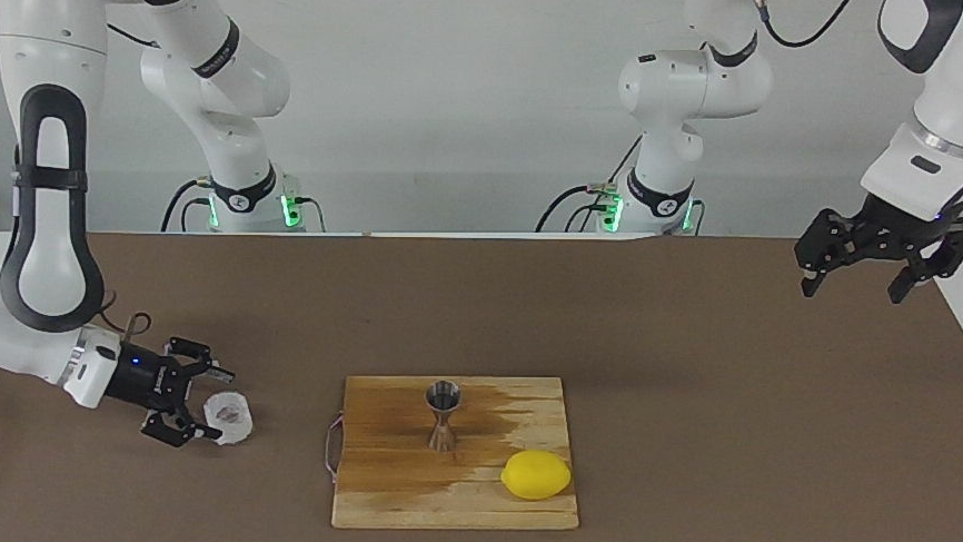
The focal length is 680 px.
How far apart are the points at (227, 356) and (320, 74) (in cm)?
91.0
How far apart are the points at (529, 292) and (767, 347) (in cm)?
39.4
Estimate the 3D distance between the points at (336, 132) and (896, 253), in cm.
143.7
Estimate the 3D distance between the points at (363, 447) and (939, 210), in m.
0.704
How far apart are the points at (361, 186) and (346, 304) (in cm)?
89.8
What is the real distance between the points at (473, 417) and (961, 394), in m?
0.762
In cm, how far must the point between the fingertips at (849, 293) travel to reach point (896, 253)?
7.6
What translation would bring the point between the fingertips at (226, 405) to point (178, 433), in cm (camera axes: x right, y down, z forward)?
-3.9, 3.2, -7.8
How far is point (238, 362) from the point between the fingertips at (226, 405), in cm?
11.4
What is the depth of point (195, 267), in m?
1.199
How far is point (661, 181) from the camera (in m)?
1.273
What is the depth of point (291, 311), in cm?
113.9
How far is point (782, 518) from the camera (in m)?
0.929
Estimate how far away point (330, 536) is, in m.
0.907
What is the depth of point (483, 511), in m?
0.913
